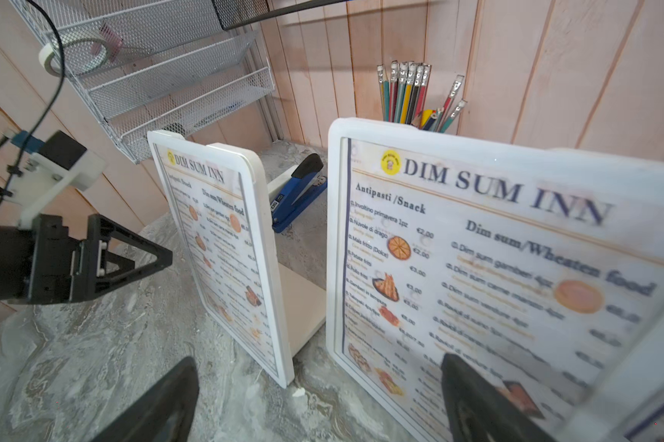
Q1. Based on this wrist cam shot, is the blue stapler located at [300, 184] left of where the TCP is now?
A1. Yes

Q2. How much more forward travel do the fingers need to be level with the blue stapler located at [300, 184]? (Unit: mm) Leave out the unit.
A2. 370

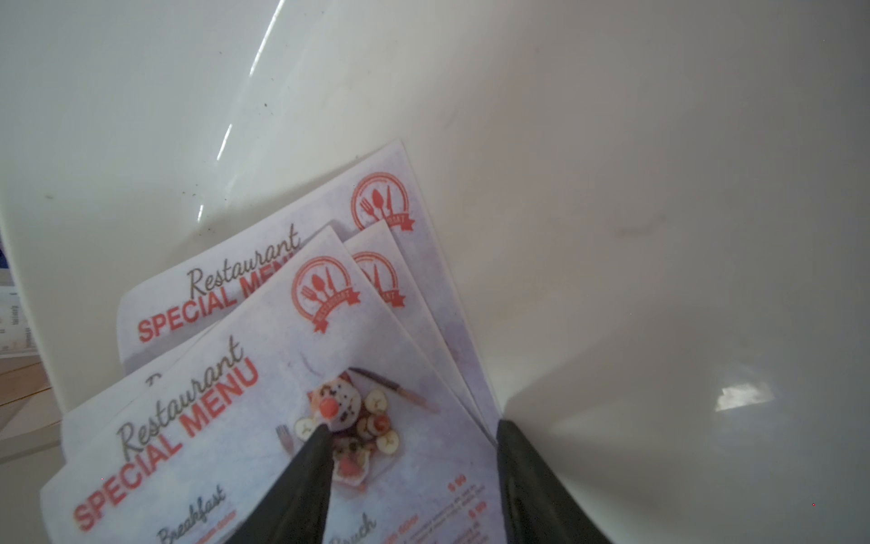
Q3. Based on this wrist cam shot, is the floppy SPECIAL MENU located at [303, 361] left of where the TCP is now?
A3. Yes

Q4. How much more forward travel do the fingers need to be level with the floppy SPECIAL MENU located at [303, 361]? (Unit: mm) Leave out the unit.
A4. 14

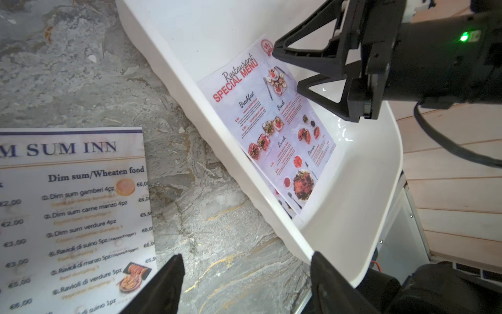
Q5. Based on this wrist cam shot, is the white tray located at [189, 35] left of where the TCP is now?
A5. Yes

Q6. How much more forward travel do the fingers need to be level with the white tray located at [189, 35]? (Unit: mm) Leave out the unit.
A6. 157

